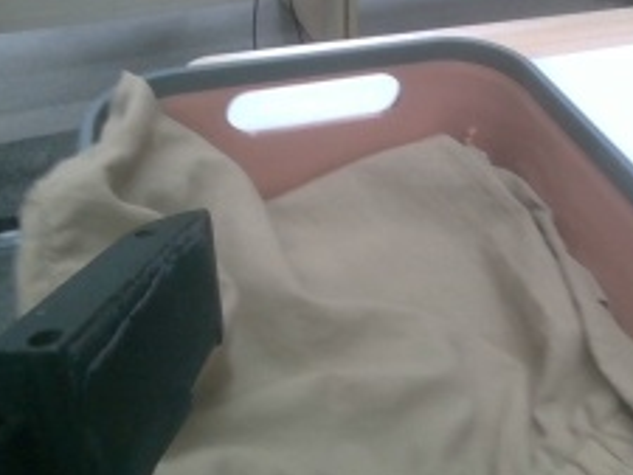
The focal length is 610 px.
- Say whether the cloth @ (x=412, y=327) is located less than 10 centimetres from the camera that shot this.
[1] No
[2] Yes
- 1
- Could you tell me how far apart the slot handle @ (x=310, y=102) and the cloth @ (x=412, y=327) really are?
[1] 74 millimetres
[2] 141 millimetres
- 2
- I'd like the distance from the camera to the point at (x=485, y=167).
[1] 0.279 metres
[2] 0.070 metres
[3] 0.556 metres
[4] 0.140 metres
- 1
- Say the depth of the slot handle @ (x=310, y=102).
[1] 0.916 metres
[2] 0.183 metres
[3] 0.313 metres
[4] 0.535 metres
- 3
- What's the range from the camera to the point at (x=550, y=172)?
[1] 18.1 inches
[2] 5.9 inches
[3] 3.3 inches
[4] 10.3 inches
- 4
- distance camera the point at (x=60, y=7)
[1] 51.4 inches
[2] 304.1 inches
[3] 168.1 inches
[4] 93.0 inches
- 1
